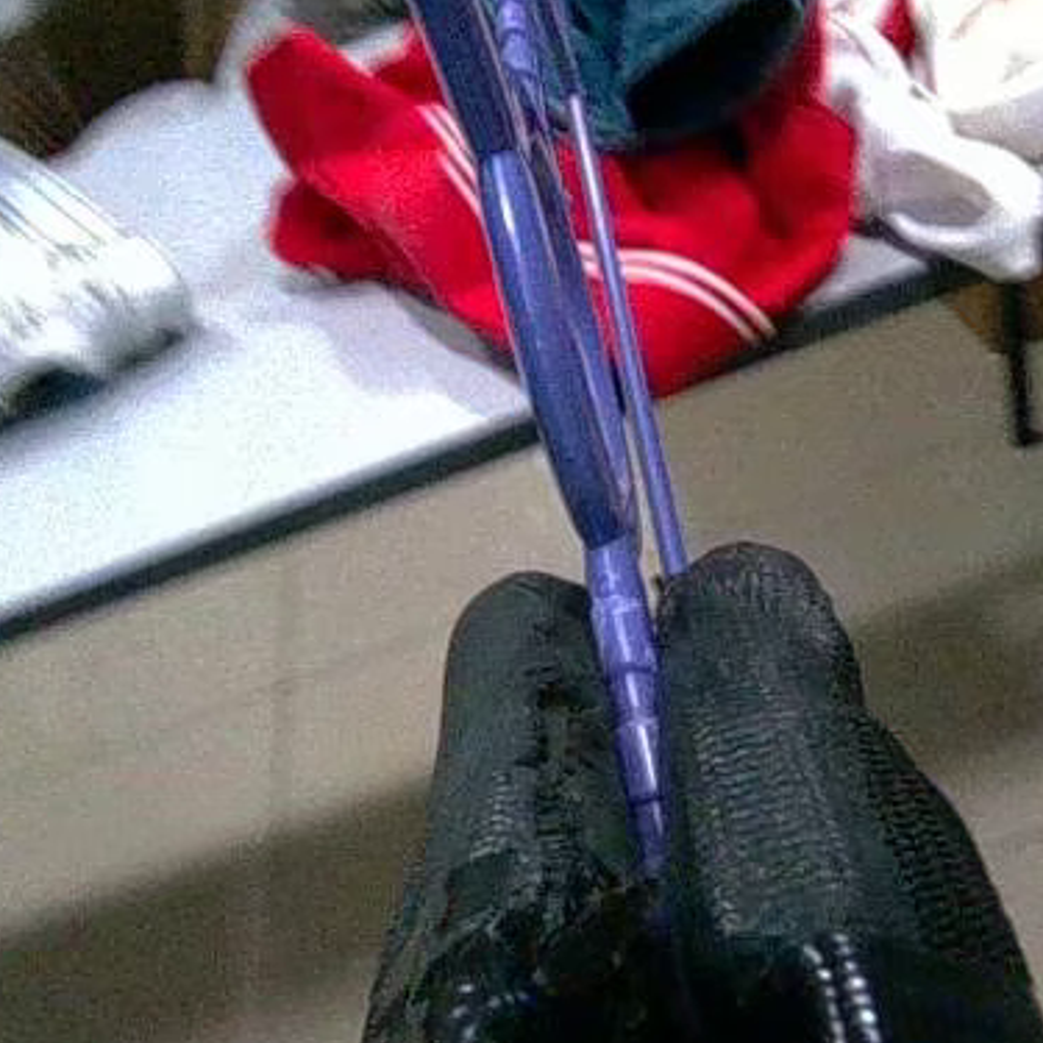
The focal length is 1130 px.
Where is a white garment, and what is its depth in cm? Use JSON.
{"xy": [955, 196], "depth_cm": 39.4}
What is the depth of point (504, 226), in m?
0.09
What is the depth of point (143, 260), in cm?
48.7
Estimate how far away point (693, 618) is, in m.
0.08
